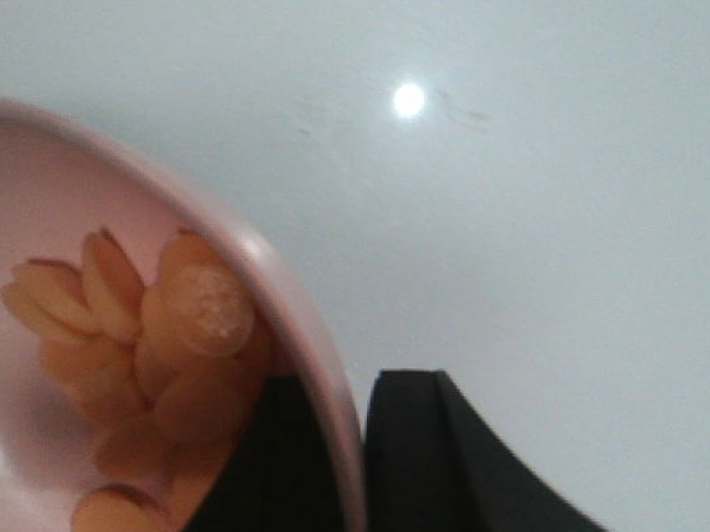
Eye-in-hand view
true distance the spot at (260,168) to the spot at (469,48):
13 cm
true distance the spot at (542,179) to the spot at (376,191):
8 cm
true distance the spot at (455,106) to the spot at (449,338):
12 cm
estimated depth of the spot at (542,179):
33 cm
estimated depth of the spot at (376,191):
34 cm
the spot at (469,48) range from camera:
35 cm
